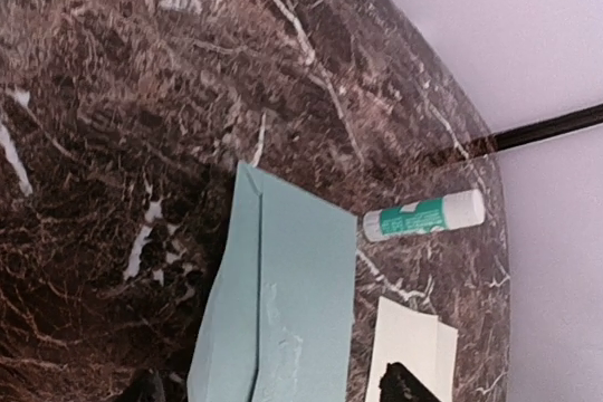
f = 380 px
The small glue stick is roughly 2.2 cm across.
The distance separating the small glue stick at [457, 210] and the envelope at [270, 357] is roughly 14.7 cm.
Of the small glue stick and the envelope at [270, 357], the shallower in depth is the envelope.
